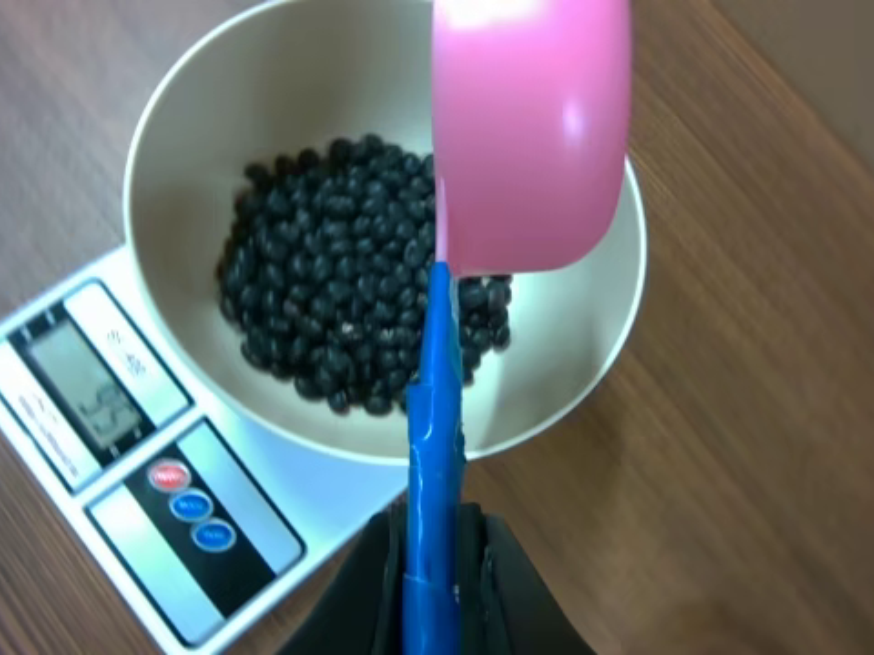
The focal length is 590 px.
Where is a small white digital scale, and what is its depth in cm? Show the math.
Position in the image: (210, 510)
Edge pixels: (49, 292), (301, 579)
Apparent span = sqrt((301 - 49)**2 + (579 - 292)**2) = 382 px
Actual span ~ 15.2 cm
Distance from the camera = focal length * actual span / apparent span = 590 * 15.2 / 382 = 23.5 cm
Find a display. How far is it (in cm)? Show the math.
Position in the image: (104, 410)
Edge pixels: (47, 334), (122, 436)
Apparent span = sqrt((122 - 47)**2 + (436 - 334)**2) = 127 px
Actual span ~ 5.1 cm
Distance from the camera = focal length * actual span / apparent span = 590 * 5.1 / 127 = 23.7 cm
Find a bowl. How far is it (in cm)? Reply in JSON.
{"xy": [306, 73], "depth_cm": 22.4}
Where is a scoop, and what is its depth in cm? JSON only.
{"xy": [532, 55], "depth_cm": 10.3}
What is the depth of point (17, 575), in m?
0.223
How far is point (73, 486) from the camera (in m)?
0.221
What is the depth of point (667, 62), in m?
0.370
